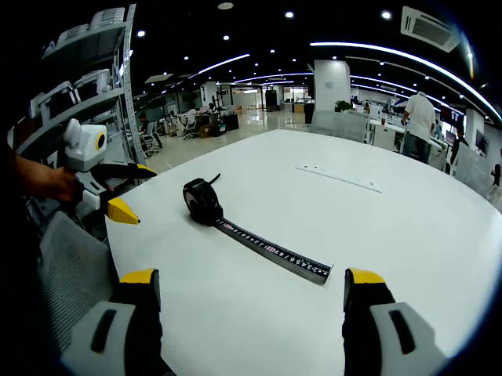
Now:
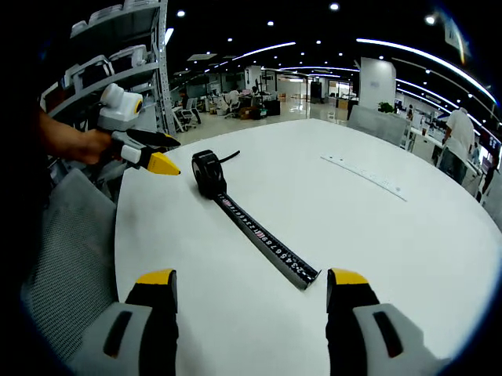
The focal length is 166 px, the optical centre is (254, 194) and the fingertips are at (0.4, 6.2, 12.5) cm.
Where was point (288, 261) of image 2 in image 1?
[303, 265]
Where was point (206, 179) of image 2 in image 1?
[203, 208]
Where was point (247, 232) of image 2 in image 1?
[258, 250]
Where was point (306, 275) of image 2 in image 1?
[322, 271]
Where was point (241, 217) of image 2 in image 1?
[247, 238]
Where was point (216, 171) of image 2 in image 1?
[213, 199]
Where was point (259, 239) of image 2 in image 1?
[271, 253]
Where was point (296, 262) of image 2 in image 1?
[311, 264]
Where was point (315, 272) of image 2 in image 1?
[328, 267]
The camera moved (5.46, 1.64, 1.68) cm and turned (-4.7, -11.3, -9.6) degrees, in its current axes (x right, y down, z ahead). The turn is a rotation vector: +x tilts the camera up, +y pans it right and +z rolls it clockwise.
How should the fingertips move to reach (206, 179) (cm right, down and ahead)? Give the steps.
In image 1: (203, 208)
Lens distortion: small
Corrected for the turn = (203, 208) rotated by (4.7, 11.3, 9.6) degrees = (237, 188)
Parallax in x = 237 - 206 = 31 px
Pixels from centre = 237 - 254 = -17 px
Depth = (focal length × move right - pixels from centre × move ahead) / parallax = (166 × 5.46 - (-17) × 1.68) / 31 = (906.36 - (-28.56)) / 31 = 934.92 / 31 = 30.2 cm
Right of the camera ≈ -8.9 cm
Down from the camera ≈ -2.7 cm
Offset = (right, down, depth) - fingertips = (-8.9, -2.7, 30.2) - (0.4, 6.2, 12.5) = (-9.3, -8.9, 17.7) cm
Would the fingertips close on that exact spot? no
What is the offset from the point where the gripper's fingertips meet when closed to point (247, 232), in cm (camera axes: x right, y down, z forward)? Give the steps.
In image 1: (258, 250)
Lens distortion: small
Corrected for the turn = (258, 250) rotated by (4.7, 11.3, 9.6) degrees = (282, 239)
Parallax in x = 282 - 247 = 35 px
Pixels from centre = 282 - 254 = 28 px
Depth = (focal length × move right - pixels from centre × move ahead) / parallax = (166 × 5.46 - 28 × 1.68) / 35 = (906.36 - 47.04) / 35 = 859.32 / 35 = 24.6 cm
Right of the camera ≈ -1.0 cm
Down from the camera ≈ 5.8 cm
Offset = (right, down, depth) - fingertips = (-1.0, 5.8, 24.6) - (0.4, 6.2, 12.5) = (-1.4, -0.4, 12.1) cm
Would the fingertips close on that exact spot? no
